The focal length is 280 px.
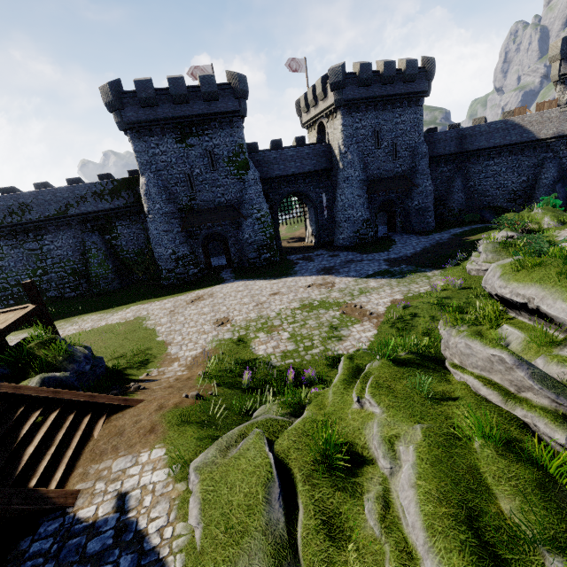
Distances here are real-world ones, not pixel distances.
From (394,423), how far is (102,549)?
5.53 metres

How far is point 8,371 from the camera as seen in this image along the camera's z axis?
905cm

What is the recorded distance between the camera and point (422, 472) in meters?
4.21

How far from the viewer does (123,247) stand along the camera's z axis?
29.3m

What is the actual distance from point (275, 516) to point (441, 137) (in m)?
40.2

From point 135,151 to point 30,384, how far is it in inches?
883

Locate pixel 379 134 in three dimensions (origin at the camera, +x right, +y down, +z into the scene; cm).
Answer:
(1012, -1572, 2986)

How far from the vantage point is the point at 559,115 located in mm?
27578

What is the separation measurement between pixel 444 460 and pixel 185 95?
2866 cm

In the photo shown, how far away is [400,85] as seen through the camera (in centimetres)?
2859

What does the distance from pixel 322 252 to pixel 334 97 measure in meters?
15.2

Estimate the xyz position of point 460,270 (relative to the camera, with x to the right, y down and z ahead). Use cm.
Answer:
(1122, -82, 1800)

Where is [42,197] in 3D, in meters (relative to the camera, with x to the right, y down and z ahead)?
(-22.01, -7.87, 25.84)

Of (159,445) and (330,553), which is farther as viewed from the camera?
(159,445)

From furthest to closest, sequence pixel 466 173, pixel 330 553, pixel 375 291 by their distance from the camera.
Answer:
pixel 466 173 → pixel 375 291 → pixel 330 553

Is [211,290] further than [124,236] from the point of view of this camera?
No

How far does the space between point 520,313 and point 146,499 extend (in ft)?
38.8

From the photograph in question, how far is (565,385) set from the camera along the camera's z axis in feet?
17.8

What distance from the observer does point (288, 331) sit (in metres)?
14.9

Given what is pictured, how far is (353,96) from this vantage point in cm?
2769

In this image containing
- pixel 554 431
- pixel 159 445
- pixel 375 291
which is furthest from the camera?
pixel 375 291

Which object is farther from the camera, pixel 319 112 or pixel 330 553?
pixel 319 112

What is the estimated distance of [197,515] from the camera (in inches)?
196
